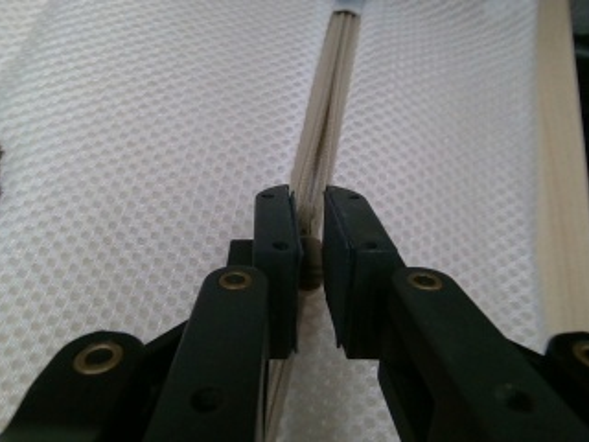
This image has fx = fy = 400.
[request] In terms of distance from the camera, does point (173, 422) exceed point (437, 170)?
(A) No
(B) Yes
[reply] (A)
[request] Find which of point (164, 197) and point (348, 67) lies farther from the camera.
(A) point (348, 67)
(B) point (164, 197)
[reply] (A)
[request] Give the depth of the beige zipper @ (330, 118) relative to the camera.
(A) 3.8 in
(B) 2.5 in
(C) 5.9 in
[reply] (C)
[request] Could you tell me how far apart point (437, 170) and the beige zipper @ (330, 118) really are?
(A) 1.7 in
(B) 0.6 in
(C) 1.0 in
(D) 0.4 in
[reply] (A)
